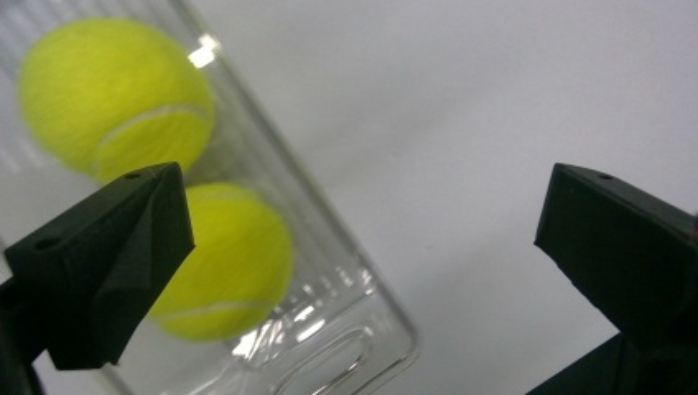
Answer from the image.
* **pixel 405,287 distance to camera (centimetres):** 20.2
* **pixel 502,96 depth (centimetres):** 19.6
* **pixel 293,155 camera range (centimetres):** 19.0
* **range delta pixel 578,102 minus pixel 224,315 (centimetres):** 5.3
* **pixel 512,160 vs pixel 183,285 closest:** pixel 183,285
